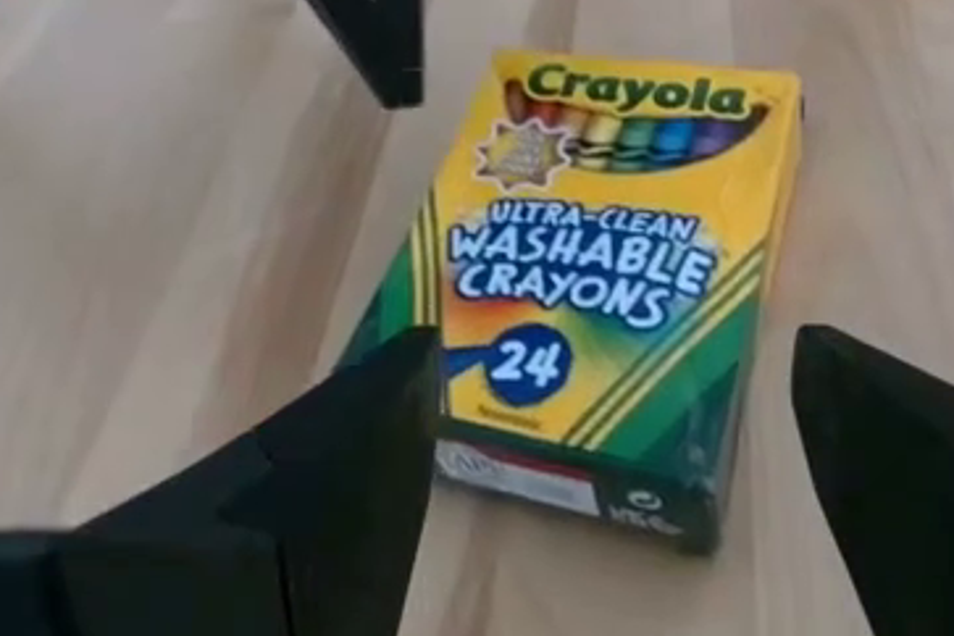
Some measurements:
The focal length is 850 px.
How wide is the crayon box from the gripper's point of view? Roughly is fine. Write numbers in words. seven centimetres
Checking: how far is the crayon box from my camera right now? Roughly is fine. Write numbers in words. seventeen centimetres
